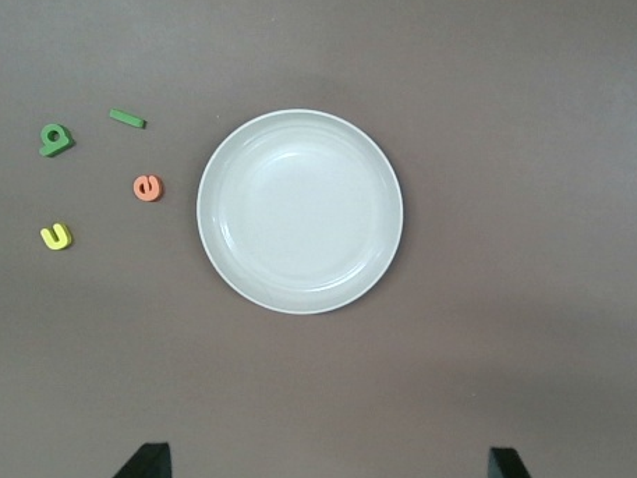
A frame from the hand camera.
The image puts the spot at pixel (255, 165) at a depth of 542 mm.
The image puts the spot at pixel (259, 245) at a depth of 556 mm.
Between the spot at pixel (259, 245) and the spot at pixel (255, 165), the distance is 81 mm.
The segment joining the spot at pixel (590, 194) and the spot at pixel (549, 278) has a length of 94 mm.
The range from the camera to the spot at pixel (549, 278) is 541 mm.
